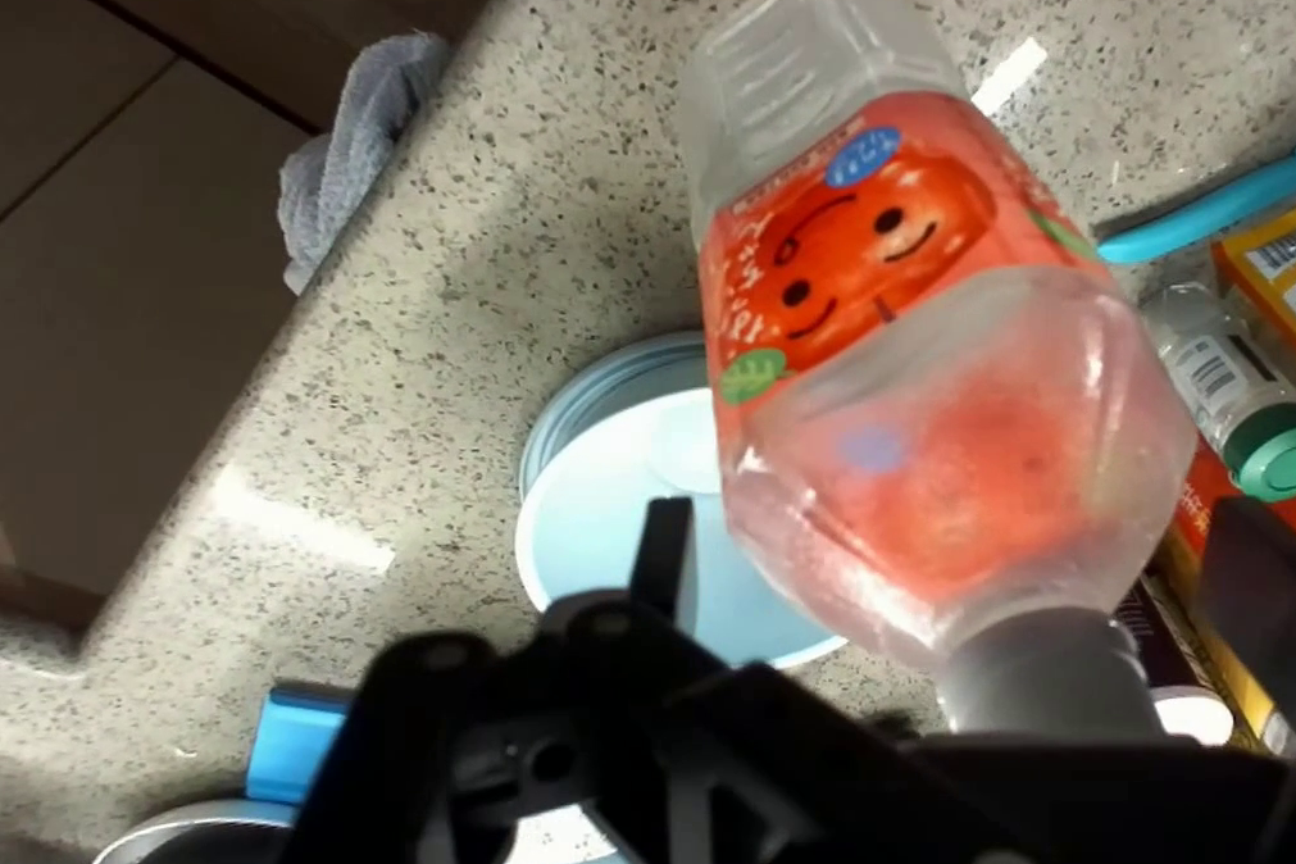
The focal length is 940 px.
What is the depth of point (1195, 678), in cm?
45.6
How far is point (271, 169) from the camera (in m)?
1.001
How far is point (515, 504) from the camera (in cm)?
49.5
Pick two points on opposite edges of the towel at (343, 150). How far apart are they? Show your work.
Real size ~ 13.6 cm
Opposite edges: (284, 240), (420, 33)
Size in pixels = sqrt((420 - 284)**2 + (240 - 33)**2) = 248 px
